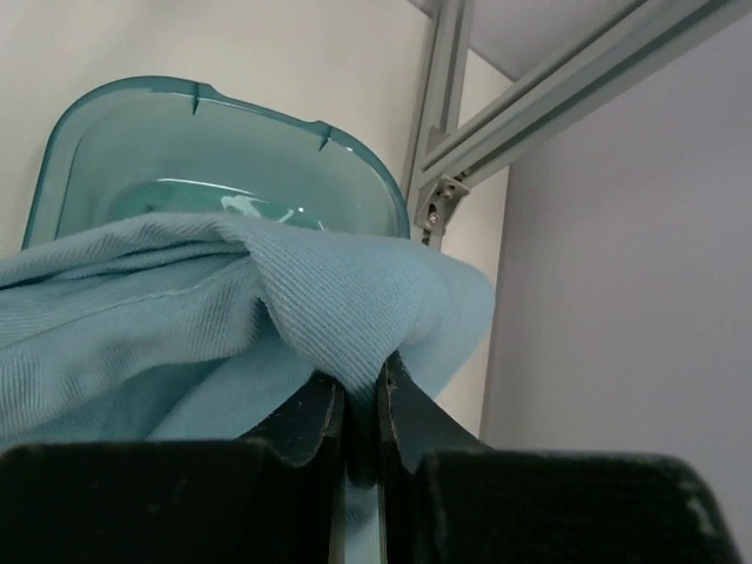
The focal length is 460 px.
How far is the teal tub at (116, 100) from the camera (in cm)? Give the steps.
Actual size ≈ 22.7 cm
Edges: (42, 163), (374, 154)
Apparent size = sqrt((374 - 42)^2 + (163 - 154)^2) = 332 px
Distance from the camera = focal length * actual size / apparent size = 460 * 22.7 / 332 = 31.5 cm
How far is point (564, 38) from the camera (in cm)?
62.4
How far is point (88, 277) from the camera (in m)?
0.15
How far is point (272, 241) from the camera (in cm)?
12.1
